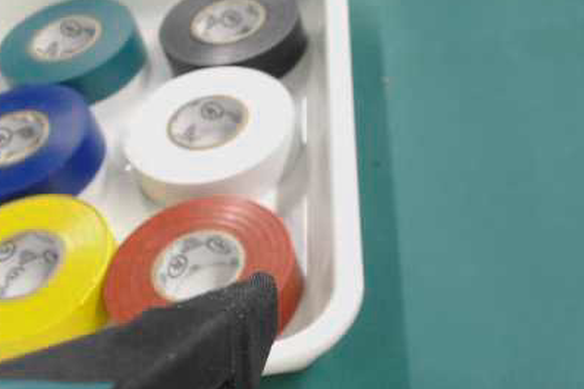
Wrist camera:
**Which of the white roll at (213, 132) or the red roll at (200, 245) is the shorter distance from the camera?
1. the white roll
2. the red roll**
2

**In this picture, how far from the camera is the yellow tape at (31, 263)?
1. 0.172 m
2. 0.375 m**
2

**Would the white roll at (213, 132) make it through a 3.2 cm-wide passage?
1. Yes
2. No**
2

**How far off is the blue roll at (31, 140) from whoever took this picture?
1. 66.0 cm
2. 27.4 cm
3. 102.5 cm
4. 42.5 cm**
4

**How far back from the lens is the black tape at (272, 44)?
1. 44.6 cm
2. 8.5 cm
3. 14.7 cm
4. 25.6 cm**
1

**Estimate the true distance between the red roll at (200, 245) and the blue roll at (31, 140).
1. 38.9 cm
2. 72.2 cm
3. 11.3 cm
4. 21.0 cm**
3

